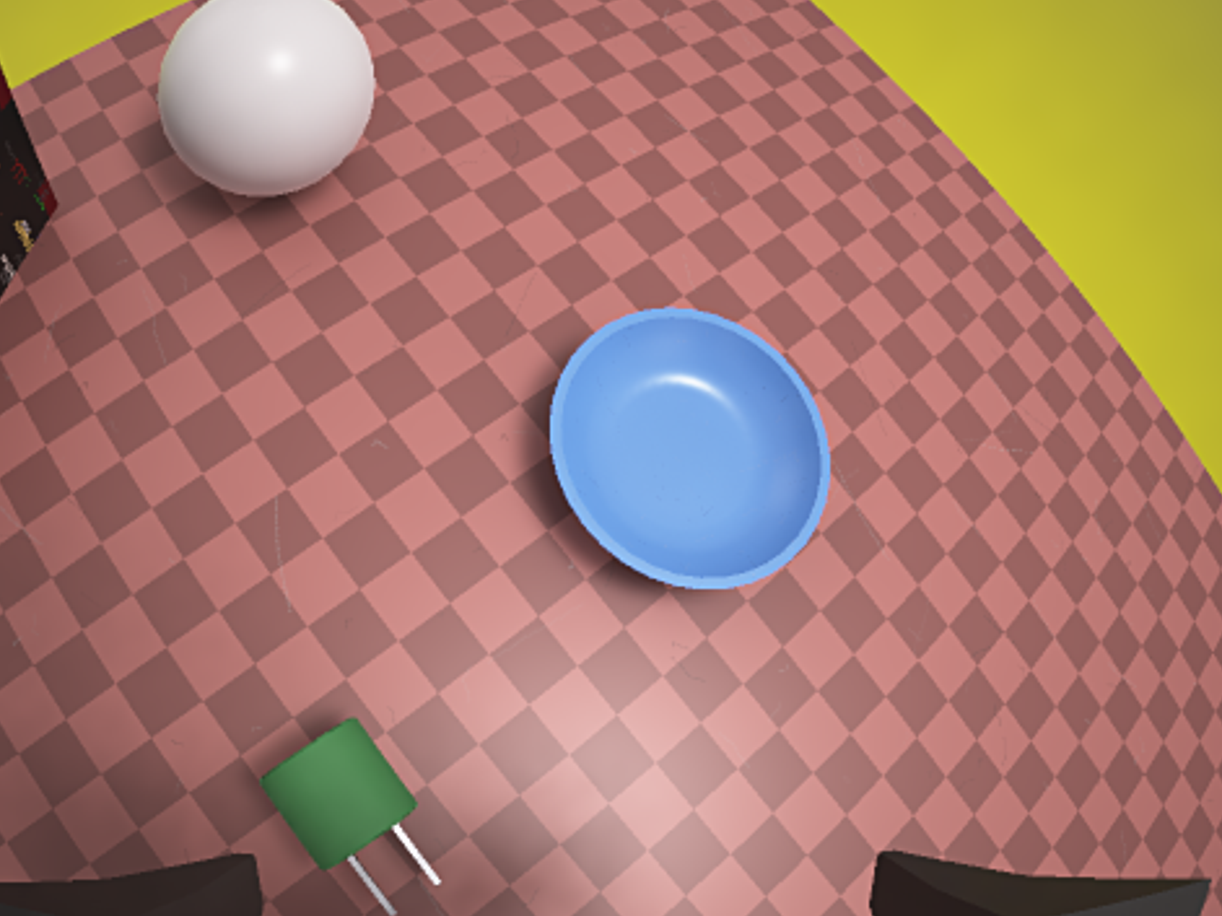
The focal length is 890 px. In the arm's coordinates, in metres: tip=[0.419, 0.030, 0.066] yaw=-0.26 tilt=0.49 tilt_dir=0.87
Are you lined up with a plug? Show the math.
Plug: pixel (341, 800)
Going straight down, the gripper lands at: (482, 843)
Error right in the image ≈ -0.034 m
Error up in the image ≈ 0.012 m
Image right, in the arm's axes = (cos(yaw), sin(yaw)) = (cos(-0.26), sin(-0.26)) = (0.966, -0.257)
Image up, in the arm's axes = (-sin(yaw), cos(yaw)) = (0.257, 0.966)
Move = error right × image right + error up × image up = -0.034 × (0.966, -0.257) + 0.012 × (0.257, 0.966) = (-0.030, 0.020) m
New position = tip + move = (0.419, 0.030) + (-0.030, 0.020) = (0.389, 0.050) m
Distance to move = √((-0.030)² + 0.020²) = 0.036 m
Lined up (within 0.02 m)? 0.036 ≥ 0.02, so no
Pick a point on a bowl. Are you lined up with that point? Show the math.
Bowl: pixel (688, 447)
Going straight down, the gripper lands at: (482, 843)
Error right in the image ≈ 0.057 m
Error up in the image ≈ 0.107 m
Image right, in the arm's axes = (cos(yaw), sin(yaw)) = (cos(-0.26), sin(-0.26)) = (0.966, -0.257)
Image up, in the arm's axes = (-sin(yaw), cos(yaw)) = (0.257, 0.966)
Move = error right × image right + error up × image up = 0.057 × (0.966, -0.257) + 0.107 × (0.257, 0.966) = (0.083, 0.089) m
New position = tip + move = (0.419, 0.030) + (0.083, 0.089) = (0.502, 0.119) m
Distance to move = √(0.083² + 0.089²) = 0.122 m
Lined up (within 0.02 m)? 0.122 ≥ 0.02, so no
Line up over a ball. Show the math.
Ball: pixel (265, 89)
Going straight down, the gripper lands at: (482, 843)
Error right in the image ≈ -0.066 m
Error up in the image ≈ 0.177 m
Image right, in the arm's axes = (cos(yaw), sin(yaw)) = (cos(-0.26), sin(-0.26)) = (0.966, -0.257)
Image up, in the arm's axes = (-sin(yaw), cos(yaw)) = (0.257, 0.966)
Move = error right × image right + error up × image up = -0.066 × (0.966, -0.257) + 0.177 × (0.257, 0.966) = (-0.018, 0.188) m
New position = tip + move = (0.419, 0.030) + (-0.018, 0.188) = (0.401, 0.218) m
Distance to move = √((-0.018)² + 0.188²) = 0.189 m
Lined up already (within 0.02 m)? 0.189 ≥ 0.02, so no
